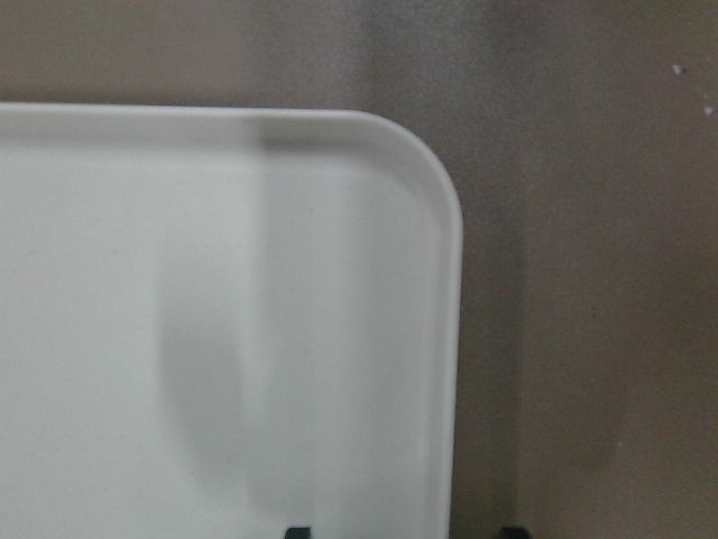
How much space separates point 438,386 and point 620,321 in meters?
0.06

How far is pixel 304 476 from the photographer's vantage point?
0.515ft

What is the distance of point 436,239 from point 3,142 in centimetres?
14.5

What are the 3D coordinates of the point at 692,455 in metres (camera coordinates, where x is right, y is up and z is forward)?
(0.095, -0.054, 0.148)

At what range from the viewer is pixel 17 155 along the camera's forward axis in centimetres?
16.9

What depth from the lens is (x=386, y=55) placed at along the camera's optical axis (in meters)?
0.16

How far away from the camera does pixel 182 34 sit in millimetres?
166

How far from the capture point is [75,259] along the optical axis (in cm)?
16.6

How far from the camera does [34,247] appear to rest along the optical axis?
16.7 cm

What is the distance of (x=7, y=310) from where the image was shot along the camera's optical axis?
167 mm

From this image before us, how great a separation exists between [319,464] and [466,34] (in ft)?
0.45

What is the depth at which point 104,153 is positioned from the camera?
0.546ft

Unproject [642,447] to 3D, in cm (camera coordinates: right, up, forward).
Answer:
(8.1, -5.2, 15.0)

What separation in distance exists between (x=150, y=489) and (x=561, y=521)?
0.407 feet

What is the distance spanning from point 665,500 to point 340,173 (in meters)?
0.14

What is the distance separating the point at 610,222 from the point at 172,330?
13.7cm

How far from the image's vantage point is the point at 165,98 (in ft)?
0.54

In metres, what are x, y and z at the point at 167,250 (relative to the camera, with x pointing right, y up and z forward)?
(-0.061, 0.005, 0.163)
